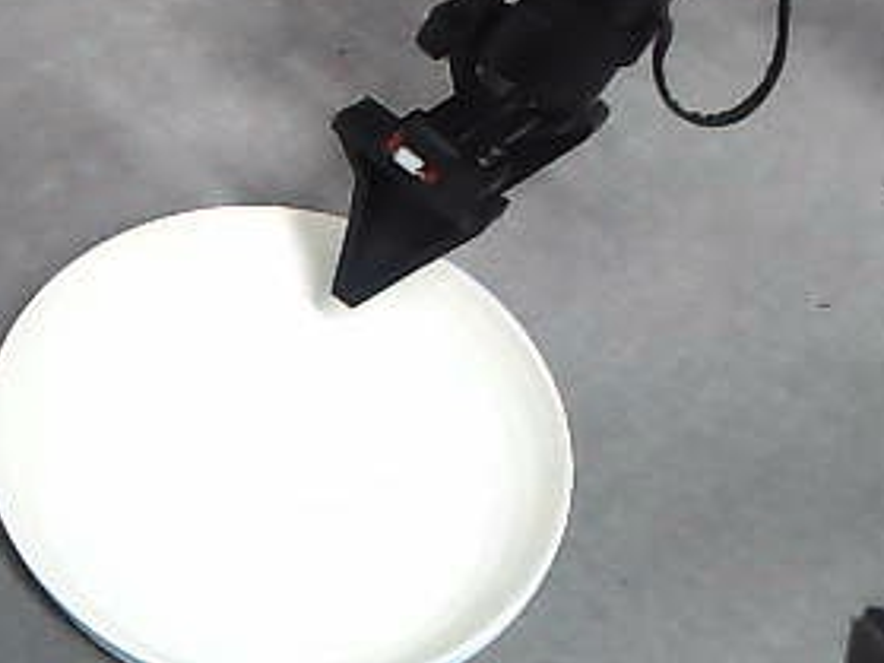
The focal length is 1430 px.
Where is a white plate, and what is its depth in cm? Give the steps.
Position in the image: (293, 499)
Edges: (1, 349), (544, 569)
Apparent span = sqrt((544 - 1)^2 + (569 - 349)^2) = 586 px
True span ≈ 20.6 cm
Depth = focal length * true span / apparent span = 1430 * 20.6 / 586 = 50.3 cm
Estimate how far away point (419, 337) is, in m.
0.545
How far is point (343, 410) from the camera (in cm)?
52.6
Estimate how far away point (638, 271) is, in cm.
58.9
